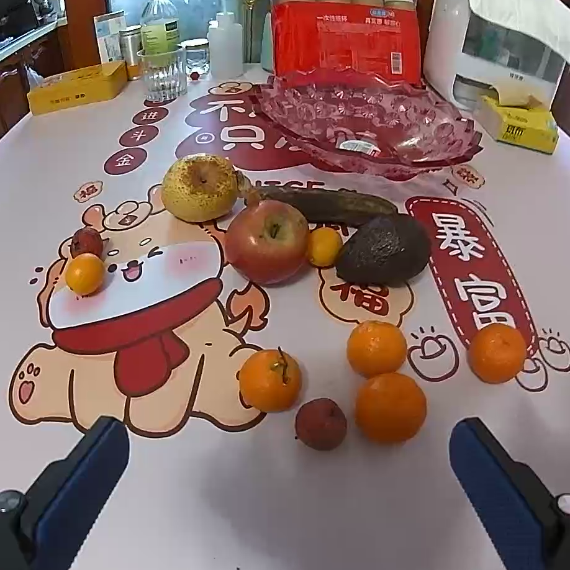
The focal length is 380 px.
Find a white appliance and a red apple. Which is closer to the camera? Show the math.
White appliance: pixel (502, 33), depth ≈ 44.5 cm
Red apple: pixel (267, 235), depth ≈ 27.0 cm
Comparison: 27.0 < 44.5
Closer: red apple
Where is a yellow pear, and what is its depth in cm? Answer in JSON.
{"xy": [199, 184], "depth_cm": 31.2}
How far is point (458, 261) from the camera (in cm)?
33.7
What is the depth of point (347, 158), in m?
0.325
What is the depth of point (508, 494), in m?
0.072
